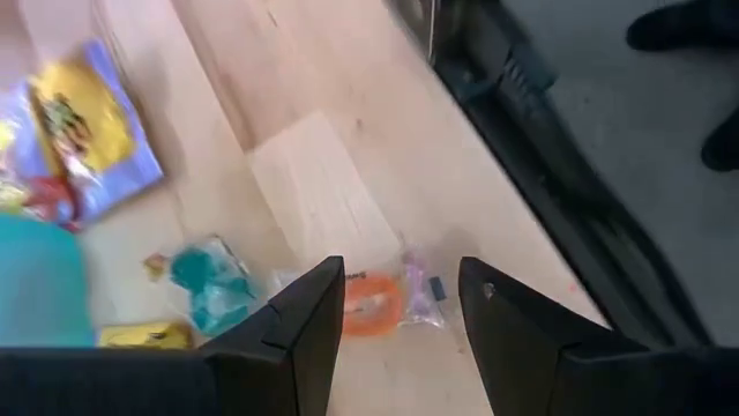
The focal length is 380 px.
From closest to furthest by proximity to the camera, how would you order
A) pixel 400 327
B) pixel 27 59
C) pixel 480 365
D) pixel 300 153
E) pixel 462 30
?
pixel 480 365, pixel 462 30, pixel 400 327, pixel 300 153, pixel 27 59

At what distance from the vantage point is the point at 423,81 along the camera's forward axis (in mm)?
170

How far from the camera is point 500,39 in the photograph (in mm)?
124

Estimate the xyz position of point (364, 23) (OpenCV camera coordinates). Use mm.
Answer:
(-4, -91, 181)

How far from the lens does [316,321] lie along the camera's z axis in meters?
0.071

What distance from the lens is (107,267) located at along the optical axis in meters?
0.187

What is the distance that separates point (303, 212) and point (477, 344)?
0.338 feet

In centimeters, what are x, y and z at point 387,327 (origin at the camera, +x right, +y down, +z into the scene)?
(0.6, 4.8, 15.4)

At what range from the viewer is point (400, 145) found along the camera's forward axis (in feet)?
0.548

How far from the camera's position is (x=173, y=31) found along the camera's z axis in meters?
0.205

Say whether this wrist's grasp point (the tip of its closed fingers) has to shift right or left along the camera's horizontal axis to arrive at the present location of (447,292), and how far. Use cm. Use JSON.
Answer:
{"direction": "right", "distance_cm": 2.1}

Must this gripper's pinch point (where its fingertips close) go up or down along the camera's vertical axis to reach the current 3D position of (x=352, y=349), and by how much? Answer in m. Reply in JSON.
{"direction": "down", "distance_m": 0.038}

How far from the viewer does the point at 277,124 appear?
0.182 meters

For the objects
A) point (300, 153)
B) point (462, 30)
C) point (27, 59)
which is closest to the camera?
point (462, 30)

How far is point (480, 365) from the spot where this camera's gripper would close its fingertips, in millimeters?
31

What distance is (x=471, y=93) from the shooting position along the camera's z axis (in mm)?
160

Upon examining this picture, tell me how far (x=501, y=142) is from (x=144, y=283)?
0.179m

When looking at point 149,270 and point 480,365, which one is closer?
point 480,365

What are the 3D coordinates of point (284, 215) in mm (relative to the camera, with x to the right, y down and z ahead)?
(-40, 2, 172)

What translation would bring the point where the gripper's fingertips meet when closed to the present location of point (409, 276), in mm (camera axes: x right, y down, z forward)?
(5, 8, 46)

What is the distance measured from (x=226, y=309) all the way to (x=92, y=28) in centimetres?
19.2

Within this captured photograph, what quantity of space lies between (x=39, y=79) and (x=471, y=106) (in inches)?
8.58

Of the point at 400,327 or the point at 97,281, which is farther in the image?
the point at 97,281

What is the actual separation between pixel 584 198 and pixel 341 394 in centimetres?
12.5

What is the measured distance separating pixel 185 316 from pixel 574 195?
0.583ft

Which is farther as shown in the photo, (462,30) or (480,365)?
(462,30)

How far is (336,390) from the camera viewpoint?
6.06 inches
